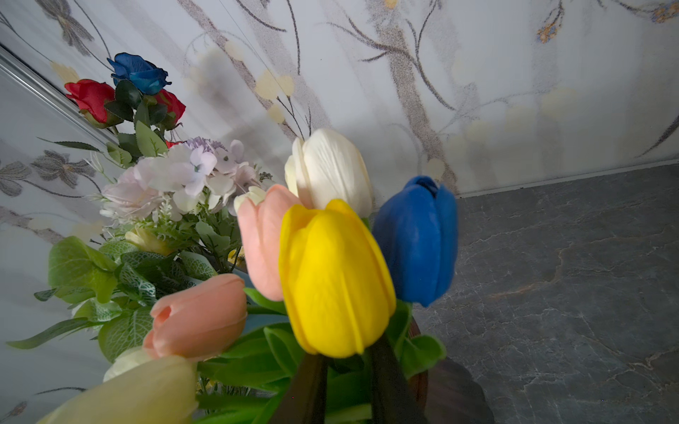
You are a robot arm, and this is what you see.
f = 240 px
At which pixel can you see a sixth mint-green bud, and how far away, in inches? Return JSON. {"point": null, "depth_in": null}
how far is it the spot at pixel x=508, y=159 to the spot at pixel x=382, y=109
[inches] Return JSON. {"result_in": 9.0}
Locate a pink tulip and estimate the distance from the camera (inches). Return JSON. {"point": [262, 239], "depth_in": 3.7}
